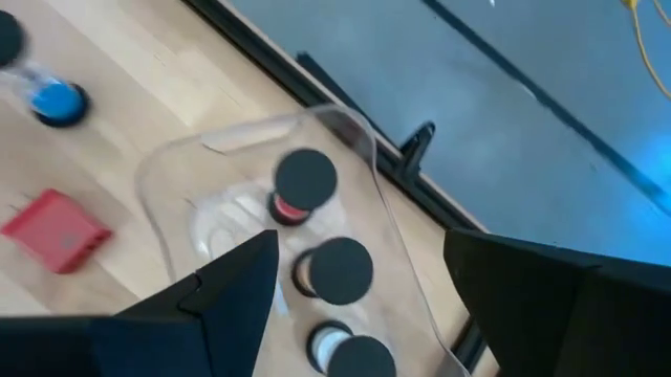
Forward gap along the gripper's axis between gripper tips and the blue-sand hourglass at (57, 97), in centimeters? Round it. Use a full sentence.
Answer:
Only counting the approach direction, the blue-sand hourglass at (57, 97) is forward of the fingertip plane by 21 centimeters.
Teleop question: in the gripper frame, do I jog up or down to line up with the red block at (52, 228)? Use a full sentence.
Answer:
In the tool frame, the vertical direction toward the red block at (52, 228) is down.
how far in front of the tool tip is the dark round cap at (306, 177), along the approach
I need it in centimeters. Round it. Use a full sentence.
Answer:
The dark round cap at (306, 177) lies ahead of the gripper tips, along the gripper axis, by 14 centimeters.
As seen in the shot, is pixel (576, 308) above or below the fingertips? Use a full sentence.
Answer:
Pixel (576, 308) appears below the fingertips in the shot.
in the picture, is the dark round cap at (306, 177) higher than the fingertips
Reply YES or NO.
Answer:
YES.
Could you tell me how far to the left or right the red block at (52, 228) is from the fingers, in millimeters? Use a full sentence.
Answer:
The lateral offset of the red block at (52, 228) from the gripper fingertips is 233 millimeters left.
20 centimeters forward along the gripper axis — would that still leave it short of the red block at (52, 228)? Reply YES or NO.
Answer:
NO
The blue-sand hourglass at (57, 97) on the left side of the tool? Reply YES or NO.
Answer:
YES
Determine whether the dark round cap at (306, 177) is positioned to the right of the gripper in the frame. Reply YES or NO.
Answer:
NO
